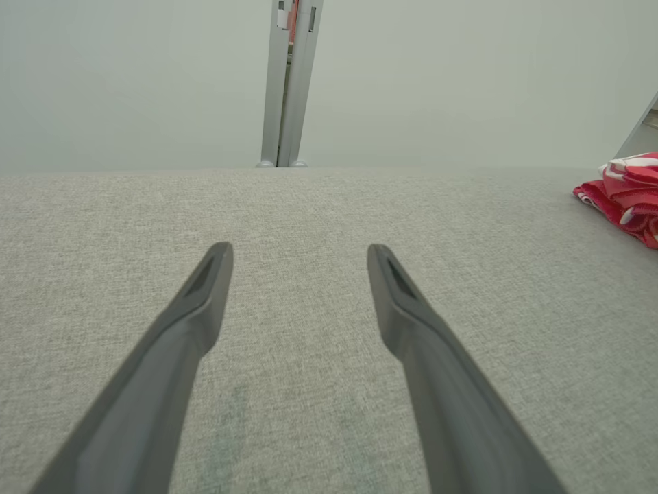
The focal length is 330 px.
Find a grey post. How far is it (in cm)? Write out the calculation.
Location: (295, 83)
Edge pixels: (266, 81), (309, 85)
Span in the image = √((309 − 266)² + (85 − 81)²) = 43 px
Real span ≈ 7.7 cm
Depth = focal length × real span ÷ span in the image = 330 × 7.7 ÷ 43 = 59.1 cm
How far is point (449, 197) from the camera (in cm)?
32.7
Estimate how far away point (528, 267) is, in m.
0.24
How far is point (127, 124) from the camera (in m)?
0.55
